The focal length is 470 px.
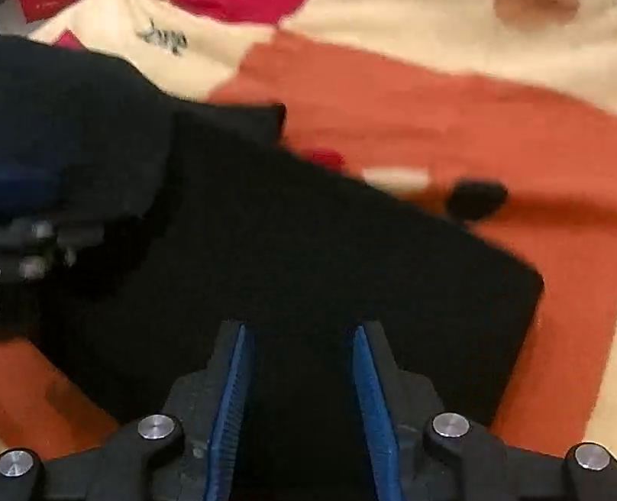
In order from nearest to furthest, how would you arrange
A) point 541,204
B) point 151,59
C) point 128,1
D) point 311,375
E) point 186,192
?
point 311,375
point 186,192
point 541,204
point 151,59
point 128,1

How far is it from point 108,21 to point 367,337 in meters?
0.353

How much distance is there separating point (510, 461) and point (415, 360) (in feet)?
0.233

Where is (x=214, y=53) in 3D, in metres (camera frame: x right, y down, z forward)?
(-0.061, -0.129, 0.287)

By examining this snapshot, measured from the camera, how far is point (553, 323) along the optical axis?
177 mm

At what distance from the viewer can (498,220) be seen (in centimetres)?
20.7

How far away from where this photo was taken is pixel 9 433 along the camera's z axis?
0.156 metres

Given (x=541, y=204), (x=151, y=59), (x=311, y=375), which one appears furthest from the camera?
(x=151, y=59)

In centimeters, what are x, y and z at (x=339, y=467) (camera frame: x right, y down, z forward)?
(0.9, 6.2, 12.6)

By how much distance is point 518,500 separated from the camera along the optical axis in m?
0.058

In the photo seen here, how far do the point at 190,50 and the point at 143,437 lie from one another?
0.926 feet

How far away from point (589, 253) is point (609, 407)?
74mm

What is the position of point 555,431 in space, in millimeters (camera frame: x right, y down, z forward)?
(94, 70, 152)

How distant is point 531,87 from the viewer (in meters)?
0.248

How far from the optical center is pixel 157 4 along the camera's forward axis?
1.093 ft

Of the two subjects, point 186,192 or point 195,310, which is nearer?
point 195,310

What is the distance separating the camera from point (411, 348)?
5.65 inches

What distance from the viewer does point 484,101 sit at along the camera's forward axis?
24.9 cm

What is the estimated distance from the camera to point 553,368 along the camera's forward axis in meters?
0.167

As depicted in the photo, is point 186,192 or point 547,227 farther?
point 547,227

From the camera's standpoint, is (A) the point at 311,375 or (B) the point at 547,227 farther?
(B) the point at 547,227

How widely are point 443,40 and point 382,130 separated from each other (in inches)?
3.82

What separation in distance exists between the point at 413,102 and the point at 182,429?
0.224 metres
